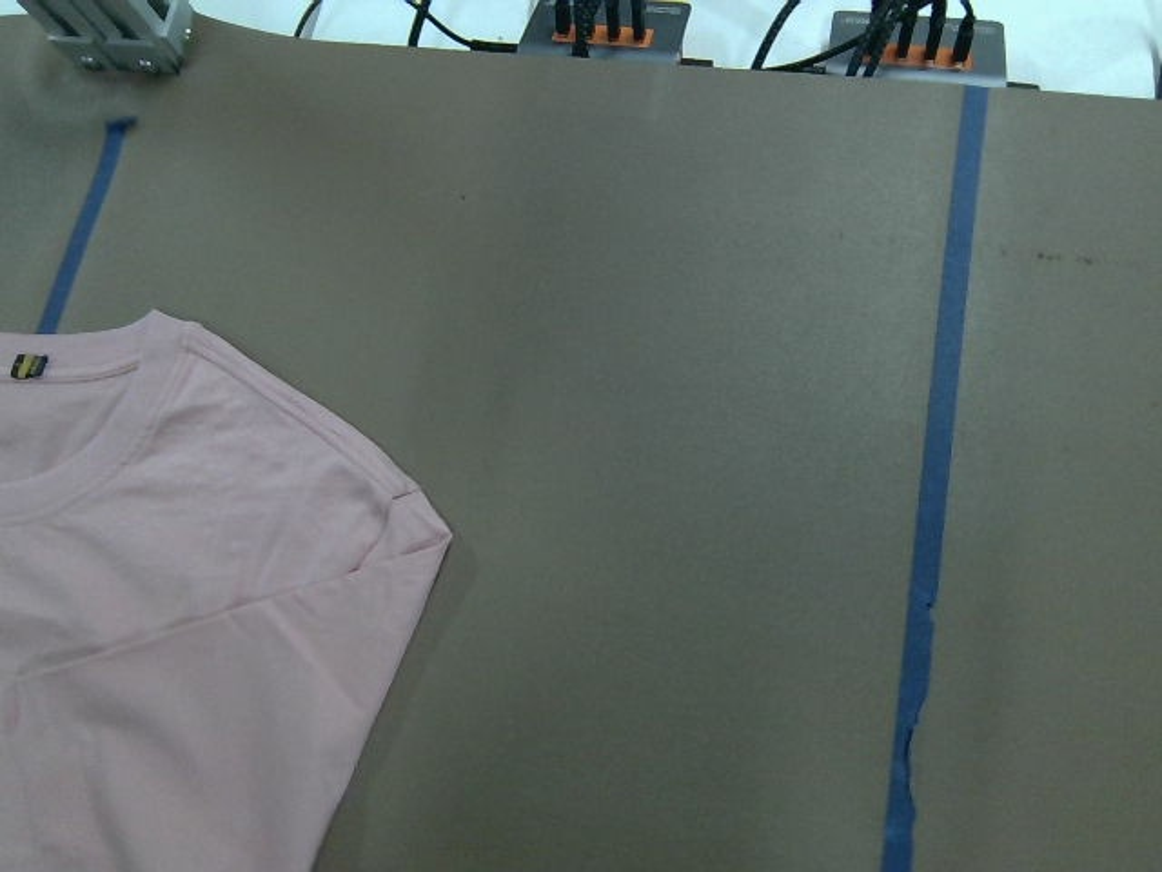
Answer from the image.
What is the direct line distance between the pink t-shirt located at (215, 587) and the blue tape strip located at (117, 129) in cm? It comes to 24.2 centimetres.
